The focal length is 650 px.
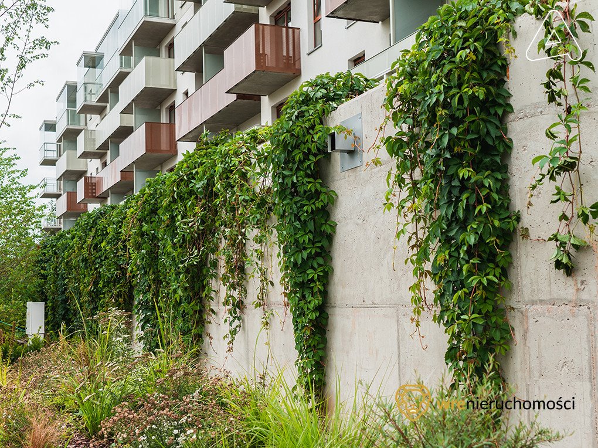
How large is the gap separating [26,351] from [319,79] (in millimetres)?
10550

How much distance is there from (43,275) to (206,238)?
13.9 metres

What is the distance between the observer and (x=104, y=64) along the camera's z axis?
35.6 m

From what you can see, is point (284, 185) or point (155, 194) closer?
point (284, 185)

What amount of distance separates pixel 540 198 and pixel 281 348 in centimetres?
389

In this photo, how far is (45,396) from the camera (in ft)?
25.5

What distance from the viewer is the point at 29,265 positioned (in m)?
19.9

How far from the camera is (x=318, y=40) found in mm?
16031

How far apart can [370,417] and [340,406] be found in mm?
324

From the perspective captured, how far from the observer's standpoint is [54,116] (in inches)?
2322

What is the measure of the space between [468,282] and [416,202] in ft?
2.97

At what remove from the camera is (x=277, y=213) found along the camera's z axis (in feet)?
22.2

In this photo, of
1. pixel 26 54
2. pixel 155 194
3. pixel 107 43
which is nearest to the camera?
pixel 155 194

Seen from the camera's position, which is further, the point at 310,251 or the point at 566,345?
the point at 310,251

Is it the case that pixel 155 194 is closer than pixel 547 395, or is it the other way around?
pixel 547 395

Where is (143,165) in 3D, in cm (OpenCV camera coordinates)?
(-671, -254, 2823)

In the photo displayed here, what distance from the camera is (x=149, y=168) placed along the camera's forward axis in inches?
1136

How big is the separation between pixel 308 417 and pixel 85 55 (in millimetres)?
41396

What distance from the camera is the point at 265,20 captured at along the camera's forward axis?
60.2 ft

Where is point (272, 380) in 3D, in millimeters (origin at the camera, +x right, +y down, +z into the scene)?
(-249, 1463, 6105)

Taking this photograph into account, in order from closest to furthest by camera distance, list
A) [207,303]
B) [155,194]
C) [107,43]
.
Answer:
[207,303], [155,194], [107,43]

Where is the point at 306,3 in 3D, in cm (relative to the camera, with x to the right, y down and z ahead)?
(19, -537, 1595)

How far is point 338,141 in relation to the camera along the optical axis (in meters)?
6.12
